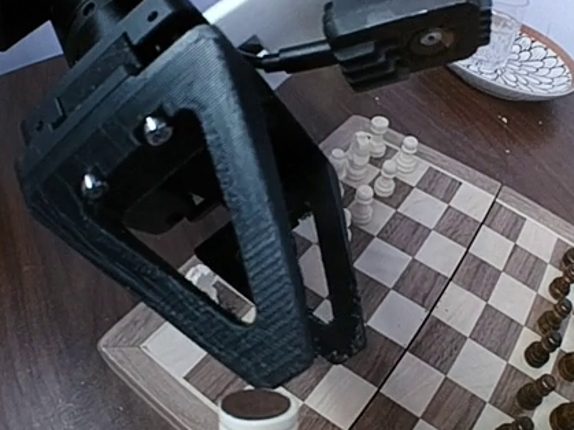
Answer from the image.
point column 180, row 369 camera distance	0.243 m
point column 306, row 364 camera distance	0.095 m
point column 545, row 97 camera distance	0.436 m
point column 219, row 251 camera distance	0.188 m
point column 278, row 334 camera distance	0.096 m
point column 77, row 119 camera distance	0.104 m
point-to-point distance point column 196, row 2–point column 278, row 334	0.639 m
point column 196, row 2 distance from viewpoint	0.624 m
